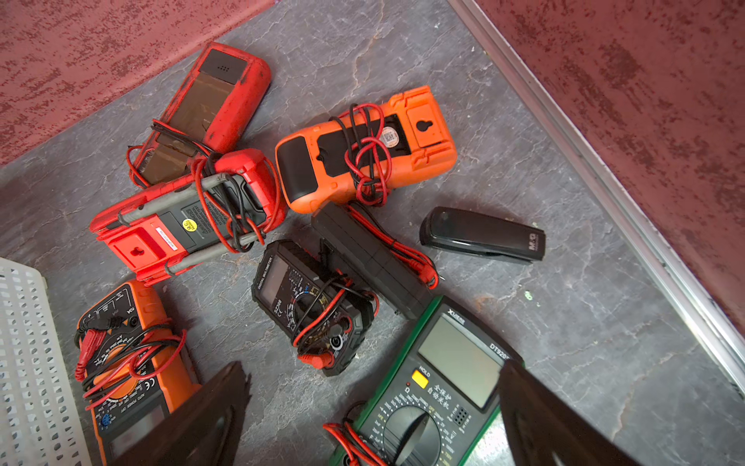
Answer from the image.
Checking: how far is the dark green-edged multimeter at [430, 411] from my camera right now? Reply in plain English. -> 0.208 meters or so.
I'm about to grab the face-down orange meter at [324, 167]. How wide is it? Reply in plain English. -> It measures about 0.090 meters.
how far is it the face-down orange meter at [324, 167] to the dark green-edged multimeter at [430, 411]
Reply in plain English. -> Estimated: 0.212 meters.
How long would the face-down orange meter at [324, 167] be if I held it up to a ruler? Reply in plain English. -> I make the face-down orange meter at [324, 167] about 0.167 meters.
